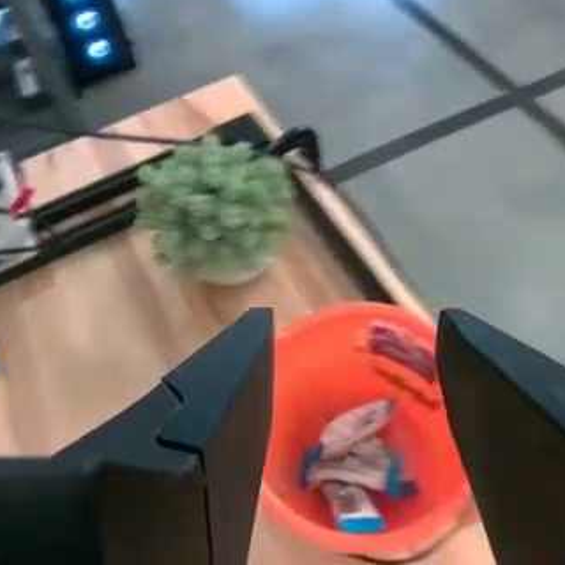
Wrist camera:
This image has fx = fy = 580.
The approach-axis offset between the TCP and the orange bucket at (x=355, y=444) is twenty-eight centimetres.
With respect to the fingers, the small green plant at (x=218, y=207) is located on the left.
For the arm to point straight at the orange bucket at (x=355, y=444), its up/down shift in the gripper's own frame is twenty-six centimetres down.
